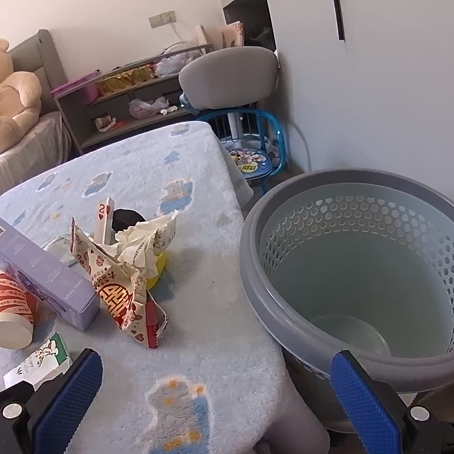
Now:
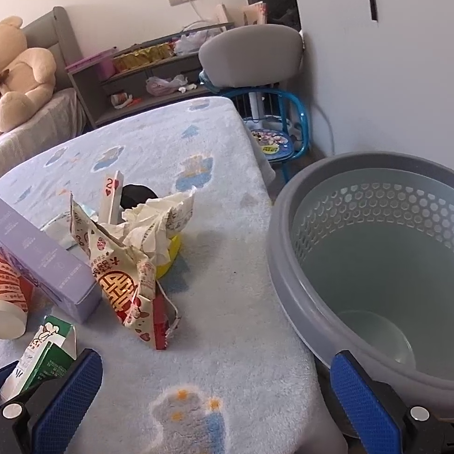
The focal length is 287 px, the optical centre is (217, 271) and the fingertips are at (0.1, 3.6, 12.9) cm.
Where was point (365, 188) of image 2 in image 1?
[330, 202]
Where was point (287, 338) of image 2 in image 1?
[258, 333]
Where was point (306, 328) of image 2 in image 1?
[275, 326]
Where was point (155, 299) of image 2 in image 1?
[147, 304]
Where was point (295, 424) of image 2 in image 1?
[268, 402]
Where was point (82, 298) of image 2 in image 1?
[84, 308]
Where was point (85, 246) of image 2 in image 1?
[85, 264]
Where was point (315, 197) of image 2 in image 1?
[282, 213]
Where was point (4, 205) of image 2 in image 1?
[11, 228]
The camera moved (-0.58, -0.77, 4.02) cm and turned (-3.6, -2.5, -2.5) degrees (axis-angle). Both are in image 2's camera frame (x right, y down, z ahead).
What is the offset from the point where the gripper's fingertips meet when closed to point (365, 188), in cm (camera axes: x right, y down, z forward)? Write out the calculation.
In image 1: (330, 202)
Lens distortion: too large to triangulate
Depth ~ 27.7 cm
Right of the camera ~ 16.4 cm
Down from the camera ~ -9.2 cm
From the fingertips = (right, down, depth) - fingertips = (16.4, -9.2, 27.7) - (0.1, 3.6, 12.9) = (16.3, -12.8, 14.8) cm
Between the fingers? no
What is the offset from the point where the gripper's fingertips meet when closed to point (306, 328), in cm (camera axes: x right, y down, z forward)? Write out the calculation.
In image 1: (275, 326)
Lens distortion: too large to triangulate
Depth ~ 15.5 cm
Right of the camera ~ 5.1 cm
Down from the camera ~ 3.2 cm
From the fingertips = (right, down, depth) - fingertips = (5.1, 3.2, 15.5) - (0.1, 3.6, 12.9) = (5.0, -0.4, 2.6) cm
Between the fingers? no
